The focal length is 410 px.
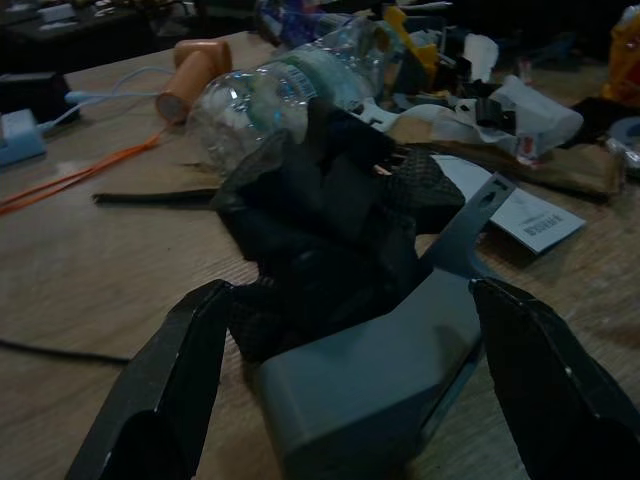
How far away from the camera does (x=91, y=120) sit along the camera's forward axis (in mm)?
402

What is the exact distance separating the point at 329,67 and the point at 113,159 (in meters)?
0.197

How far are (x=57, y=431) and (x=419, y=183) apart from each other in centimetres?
17.8

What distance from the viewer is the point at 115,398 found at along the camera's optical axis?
0.067 m

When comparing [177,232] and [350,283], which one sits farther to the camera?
[177,232]

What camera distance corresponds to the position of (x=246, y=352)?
160 millimetres

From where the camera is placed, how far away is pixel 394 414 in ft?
0.379

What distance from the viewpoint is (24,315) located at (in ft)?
0.705

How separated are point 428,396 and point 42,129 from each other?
415 mm

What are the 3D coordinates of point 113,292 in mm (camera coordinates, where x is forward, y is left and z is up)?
(224, 116, -29)

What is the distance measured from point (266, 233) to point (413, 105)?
0.841 feet

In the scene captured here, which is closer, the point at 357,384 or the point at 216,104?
the point at 357,384

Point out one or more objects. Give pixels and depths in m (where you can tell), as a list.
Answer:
- clear bottle [269, 100]
- grey block [371, 379]: 0.118 m

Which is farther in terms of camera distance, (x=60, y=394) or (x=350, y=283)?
(x=60, y=394)

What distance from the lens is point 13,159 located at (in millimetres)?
348

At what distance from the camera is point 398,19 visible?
1.086 ft

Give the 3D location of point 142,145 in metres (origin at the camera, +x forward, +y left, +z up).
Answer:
(0.345, 0.154, 0.080)

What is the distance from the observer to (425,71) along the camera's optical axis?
0.344 m
